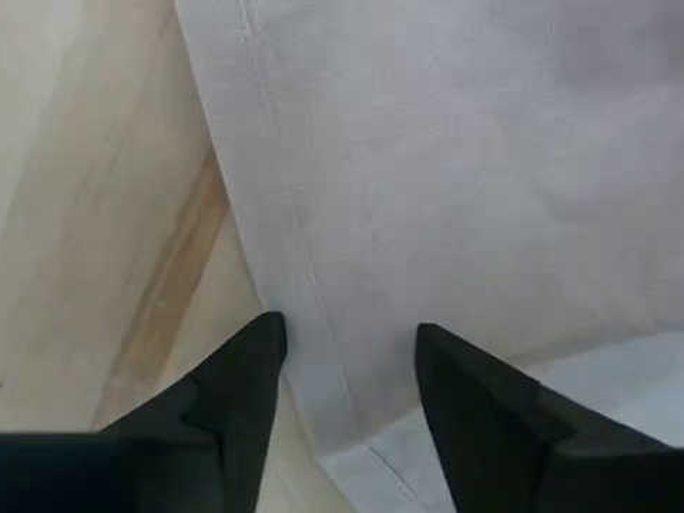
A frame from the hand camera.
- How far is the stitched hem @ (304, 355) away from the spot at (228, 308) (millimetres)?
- My estimate is 19 mm.
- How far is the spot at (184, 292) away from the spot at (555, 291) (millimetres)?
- My estimate is 82 mm.
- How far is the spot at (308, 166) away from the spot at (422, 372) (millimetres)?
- My estimate is 50 mm.
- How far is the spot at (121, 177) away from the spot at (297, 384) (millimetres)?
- My estimate is 58 mm.
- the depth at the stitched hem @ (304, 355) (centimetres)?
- It's roughly 10.0 cm from the lens.
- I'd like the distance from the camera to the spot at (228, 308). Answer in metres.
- The camera is 0.098 m from the spot at (228, 308).
